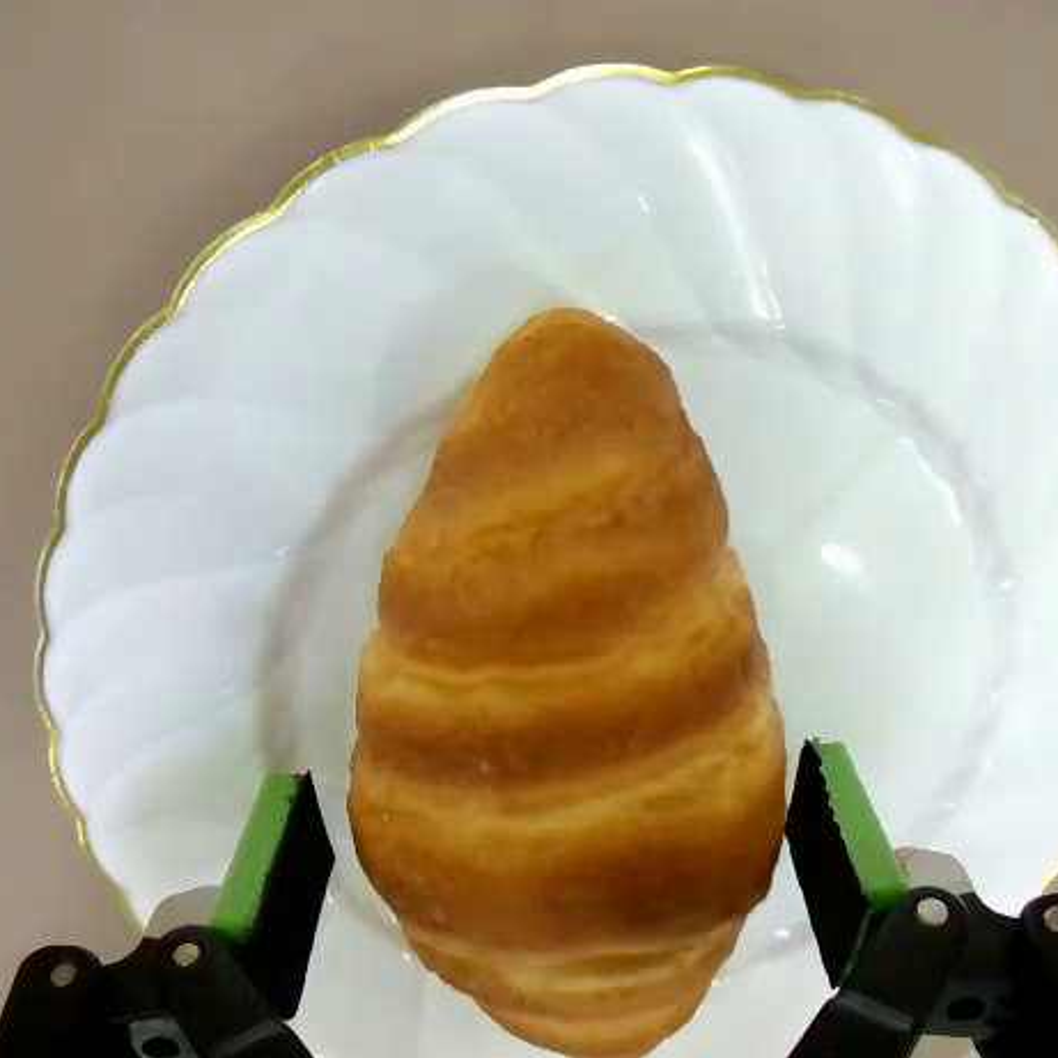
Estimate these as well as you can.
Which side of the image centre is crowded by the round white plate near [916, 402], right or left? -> Right
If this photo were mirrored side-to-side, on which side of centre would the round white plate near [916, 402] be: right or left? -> Left
